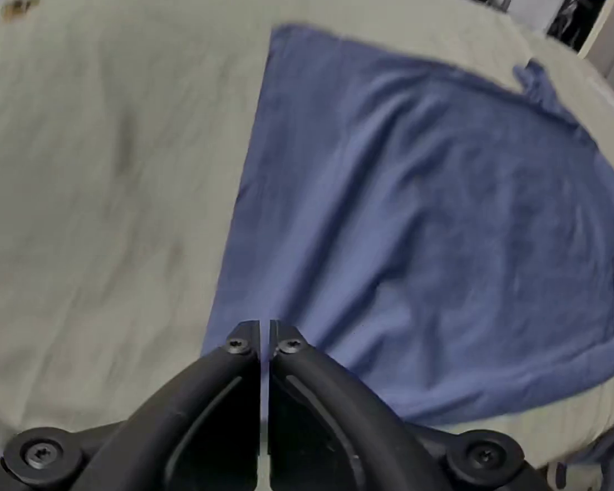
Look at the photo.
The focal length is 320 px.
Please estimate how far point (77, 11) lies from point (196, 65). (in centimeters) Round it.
~30 cm
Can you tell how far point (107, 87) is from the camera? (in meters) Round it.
~0.26 m
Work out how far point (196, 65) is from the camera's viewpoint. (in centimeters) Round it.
~29 cm
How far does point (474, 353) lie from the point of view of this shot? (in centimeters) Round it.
~22 cm
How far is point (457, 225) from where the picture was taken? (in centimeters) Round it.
~27 cm
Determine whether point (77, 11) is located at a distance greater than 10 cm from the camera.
Yes
